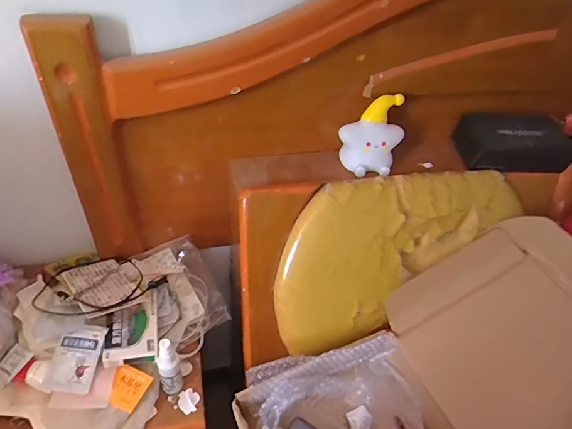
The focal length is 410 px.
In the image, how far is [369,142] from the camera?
0.69m

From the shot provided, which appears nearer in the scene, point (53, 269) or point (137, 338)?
point (137, 338)

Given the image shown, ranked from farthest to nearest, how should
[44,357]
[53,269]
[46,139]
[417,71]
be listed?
1. [417,71]
2. [53,269]
3. [46,139]
4. [44,357]

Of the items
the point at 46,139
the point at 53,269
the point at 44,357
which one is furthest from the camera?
the point at 53,269

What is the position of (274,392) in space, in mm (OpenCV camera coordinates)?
(-17, 264, 609)

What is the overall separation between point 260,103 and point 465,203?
412mm

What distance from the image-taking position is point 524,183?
32.42 inches

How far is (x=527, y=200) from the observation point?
87.7 centimetres

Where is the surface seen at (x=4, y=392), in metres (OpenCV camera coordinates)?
(-0.398, 0.252, 0.576)

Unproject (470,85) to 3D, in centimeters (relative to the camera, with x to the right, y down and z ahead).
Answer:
(37.8, -26.4, 85.0)

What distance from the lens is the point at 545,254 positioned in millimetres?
665

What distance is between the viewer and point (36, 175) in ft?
2.32

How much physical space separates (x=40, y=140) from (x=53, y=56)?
186 mm

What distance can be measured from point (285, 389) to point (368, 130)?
431 millimetres

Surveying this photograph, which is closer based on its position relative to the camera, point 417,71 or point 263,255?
point 263,255

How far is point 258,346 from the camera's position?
69.8 cm

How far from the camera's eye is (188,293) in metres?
0.74

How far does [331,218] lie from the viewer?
2.140 feet

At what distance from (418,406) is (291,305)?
259 millimetres

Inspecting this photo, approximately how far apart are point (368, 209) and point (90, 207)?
47.3cm

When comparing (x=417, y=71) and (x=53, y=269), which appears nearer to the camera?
(x=53, y=269)

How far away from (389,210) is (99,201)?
1.614 feet

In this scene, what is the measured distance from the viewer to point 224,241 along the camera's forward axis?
85.3 centimetres
